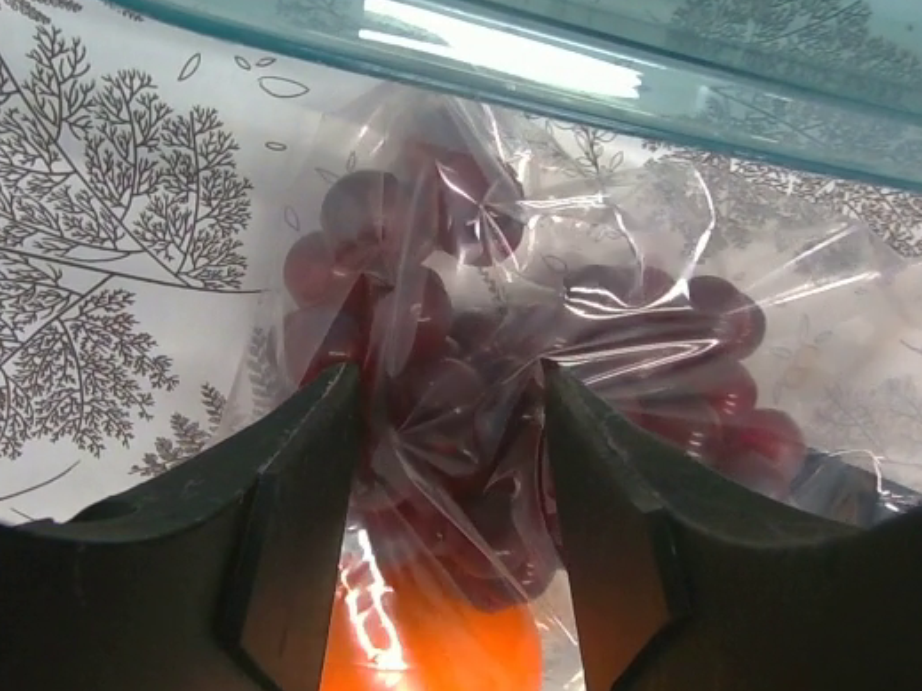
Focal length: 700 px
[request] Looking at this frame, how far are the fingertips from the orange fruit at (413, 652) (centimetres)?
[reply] 7.0 cm
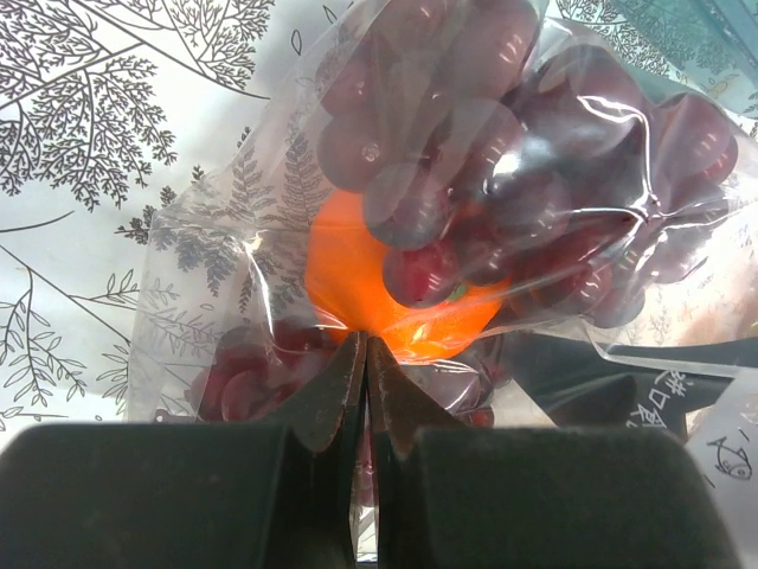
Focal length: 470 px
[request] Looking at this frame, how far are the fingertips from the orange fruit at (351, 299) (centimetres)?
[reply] 1.7 cm
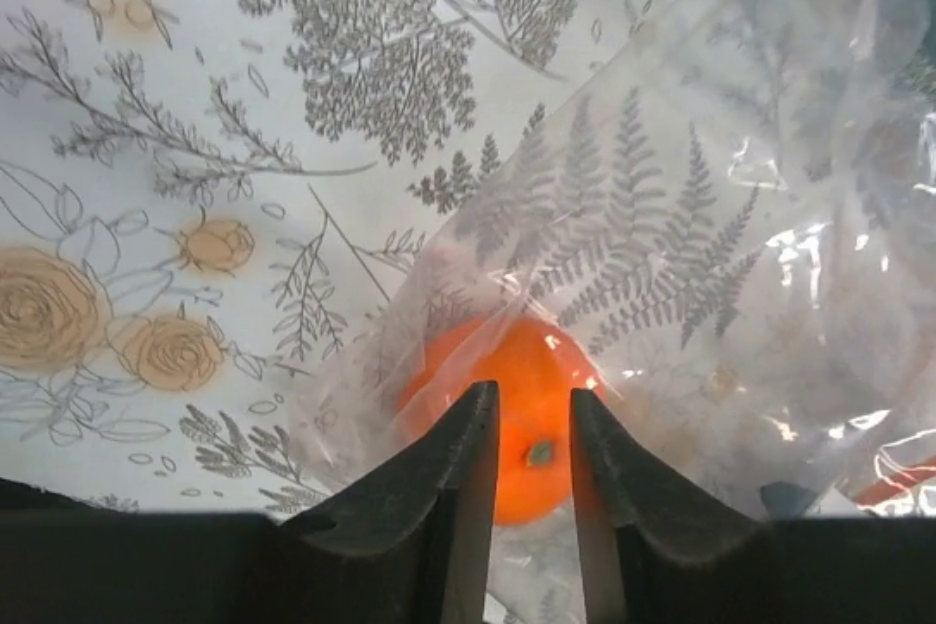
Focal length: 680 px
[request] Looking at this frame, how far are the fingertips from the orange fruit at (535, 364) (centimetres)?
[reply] 7.1 cm
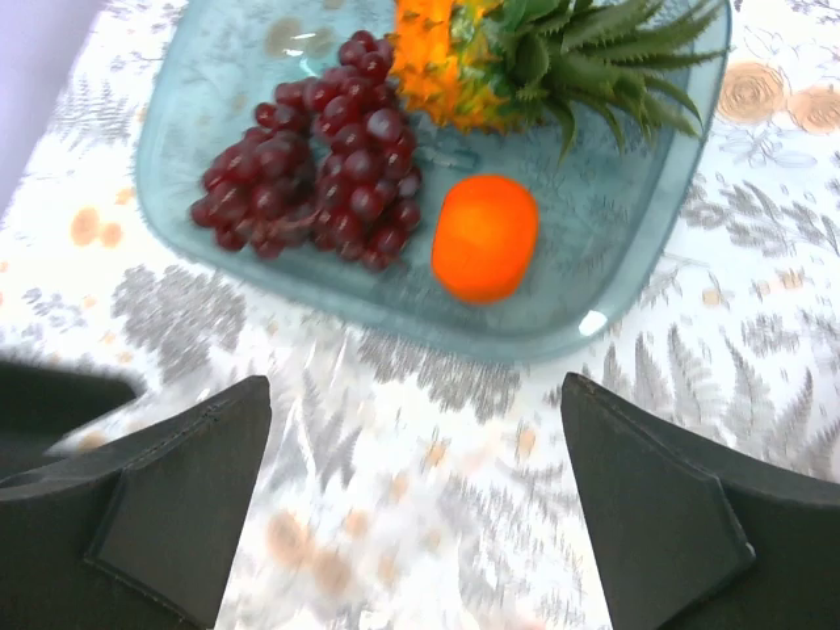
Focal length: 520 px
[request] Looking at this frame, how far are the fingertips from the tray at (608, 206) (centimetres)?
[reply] 23.7 cm
